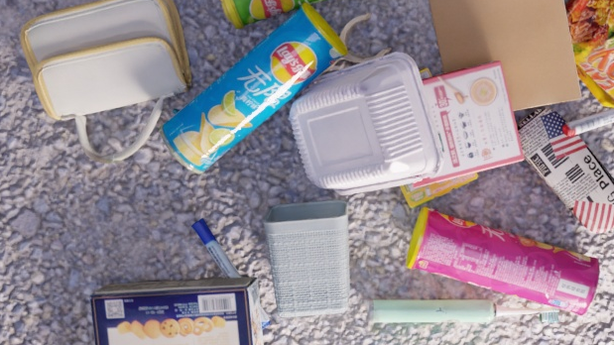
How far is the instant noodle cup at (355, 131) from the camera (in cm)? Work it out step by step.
Endpoints: (297, 147), (426, 113)
True span ≈ 14.3 cm
Span in pixels = √((426 - 297)² + (147 - 113)²) = 133 px
Focal length ≈ 910 px
Distance = focal length × true span / span in pixels = 910 × 14.3 / 133 = 97.8 cm
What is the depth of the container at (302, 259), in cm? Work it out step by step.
Endpoints: (306, 202), (306, 316)
True span ≈ 12.7 cm
Span in pixels = 316 - 202 = 114 px
Distance = focal length × true span / span in pixels = 910 × 12.7 / 114 = 101.4 cm
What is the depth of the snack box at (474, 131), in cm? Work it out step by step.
Endpoints: (411, 183), (522, 156)
True span ≈ 12.5 cm
Span in pixels = √((522 - 411)² + (183 - 156)²) = 114 px
Distance = focal length × true span / span in pixels = 910 × 12.5 / 114 = 99.8 cm
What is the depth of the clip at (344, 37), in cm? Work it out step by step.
Endpoints: (325, 71), (391, 49)
True span ≈ 7.8 cm
Span in pixels = √((391 - 325)² + (71 - 49)²) = 70 px
Distance = focal length × true span / span in pixels = 910 × 7.8 / 70 = 101.4 cm
